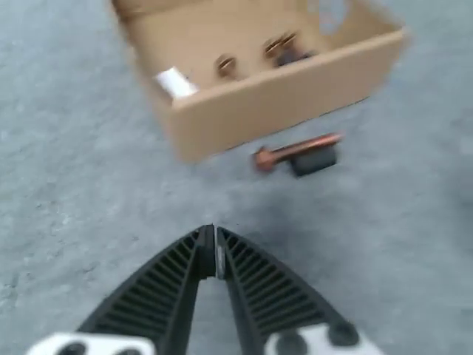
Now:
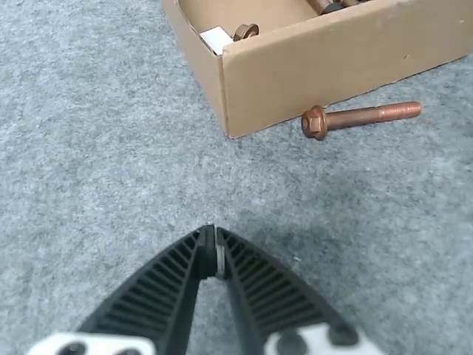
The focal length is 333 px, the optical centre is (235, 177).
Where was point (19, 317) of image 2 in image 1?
[9, 317]
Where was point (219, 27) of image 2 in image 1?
[173, 69]
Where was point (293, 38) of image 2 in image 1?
[230, 93]
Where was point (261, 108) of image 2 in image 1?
[208, 140]
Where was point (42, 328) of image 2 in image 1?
[30, 327]
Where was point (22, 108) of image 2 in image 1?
[0, 137]
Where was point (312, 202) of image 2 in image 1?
[250, 213]
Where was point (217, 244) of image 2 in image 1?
on the gripper
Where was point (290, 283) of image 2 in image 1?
on the gripper
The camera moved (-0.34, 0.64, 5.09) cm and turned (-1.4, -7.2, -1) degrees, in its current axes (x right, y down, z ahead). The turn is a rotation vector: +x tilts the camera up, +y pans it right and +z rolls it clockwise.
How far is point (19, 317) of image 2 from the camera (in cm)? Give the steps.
Same point in image 1: (9, 317)
Lens distortion: small
Without the rotation = (9, 317) rotated by (1.4, 7.2, 1) degrees = (65, 295)
Shift in x = 65 - 19 = 46 px
Pixels from centre = 65 - 235 = -170 px
Depth = (focal length * move right - pixels from centre * move ahead) / shift = (333 * (-0.34) - (-170) * 5.09) / 46 = (-113.22 - (-865.3)) / 46 = 752.08 / 46 = 16.3 cm
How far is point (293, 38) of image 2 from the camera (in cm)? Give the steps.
Same point in image 1: (230, 93)
Lens distortion: small
Without the rotation = (230, 93) rotated by (1.4, 7.2, 1) degrees = (274, 84)
Shift in y = 84 - 38 = 46 px
Pixels from centre = 84 - 177 = -93 px
Depth = (focal length * move down - pixels from centre * move ahead) / shift = (333 * 0.64 - (-93) * 5.09) / 46 = (213.12 - (-473.37)) / 46 = 686.49 / 46 = 14.9 cm
